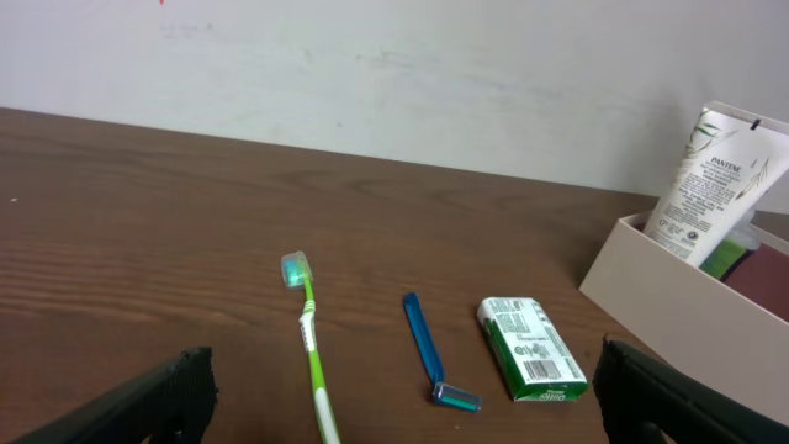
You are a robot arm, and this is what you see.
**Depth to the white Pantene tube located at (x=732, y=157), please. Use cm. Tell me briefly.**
About 30.6 cm.

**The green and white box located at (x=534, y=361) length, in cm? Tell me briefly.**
Best guess, 8.7 cm.

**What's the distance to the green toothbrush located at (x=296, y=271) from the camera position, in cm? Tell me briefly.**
It's about 34.5 cm away.

